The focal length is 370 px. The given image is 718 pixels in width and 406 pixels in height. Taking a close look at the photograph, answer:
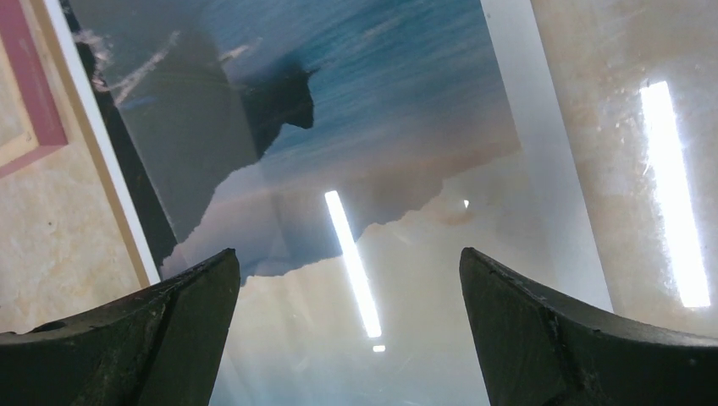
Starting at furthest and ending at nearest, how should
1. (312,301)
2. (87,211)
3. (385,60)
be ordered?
(87,211), (312,301), (385,60)

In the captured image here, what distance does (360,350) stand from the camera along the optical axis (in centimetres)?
21.1

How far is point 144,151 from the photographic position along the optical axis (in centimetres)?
25.5

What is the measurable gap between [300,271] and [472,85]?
0.450 ft

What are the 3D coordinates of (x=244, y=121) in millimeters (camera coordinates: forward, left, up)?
(211, 66, 49)

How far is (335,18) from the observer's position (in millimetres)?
174

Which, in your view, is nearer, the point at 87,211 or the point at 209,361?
the point at 209,361

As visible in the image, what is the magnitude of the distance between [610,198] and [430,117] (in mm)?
79

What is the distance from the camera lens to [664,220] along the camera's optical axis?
13.6 centimetres

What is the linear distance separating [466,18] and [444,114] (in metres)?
0.039

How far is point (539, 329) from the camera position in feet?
0.279

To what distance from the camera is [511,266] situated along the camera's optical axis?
0.164m

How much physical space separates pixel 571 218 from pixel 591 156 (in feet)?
0.085

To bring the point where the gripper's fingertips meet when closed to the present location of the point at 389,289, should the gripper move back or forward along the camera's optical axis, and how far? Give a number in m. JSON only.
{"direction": "forward", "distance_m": 0.044}

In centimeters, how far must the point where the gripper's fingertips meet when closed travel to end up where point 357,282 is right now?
5.7

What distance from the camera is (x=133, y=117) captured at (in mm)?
253

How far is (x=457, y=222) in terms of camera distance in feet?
0.559

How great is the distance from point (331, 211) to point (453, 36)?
0.103 meters

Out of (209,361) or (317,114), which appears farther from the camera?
(317,114)

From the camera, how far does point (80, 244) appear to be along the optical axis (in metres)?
0.328

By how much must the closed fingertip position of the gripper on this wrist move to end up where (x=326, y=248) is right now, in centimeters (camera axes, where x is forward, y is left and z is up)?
(5.6, 1.4, -0.3)

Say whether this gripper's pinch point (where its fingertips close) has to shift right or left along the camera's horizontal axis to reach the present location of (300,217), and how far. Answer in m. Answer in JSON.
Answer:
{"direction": "left", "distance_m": 0.030}

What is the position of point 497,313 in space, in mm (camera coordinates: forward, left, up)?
(111, -42, -33)

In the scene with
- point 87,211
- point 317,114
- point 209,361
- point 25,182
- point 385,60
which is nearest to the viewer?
point 209,361

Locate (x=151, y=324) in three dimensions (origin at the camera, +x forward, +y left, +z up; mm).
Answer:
(84, 48, -27)

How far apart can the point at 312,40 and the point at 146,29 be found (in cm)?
12.6

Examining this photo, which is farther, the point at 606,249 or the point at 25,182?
the point at 25,182
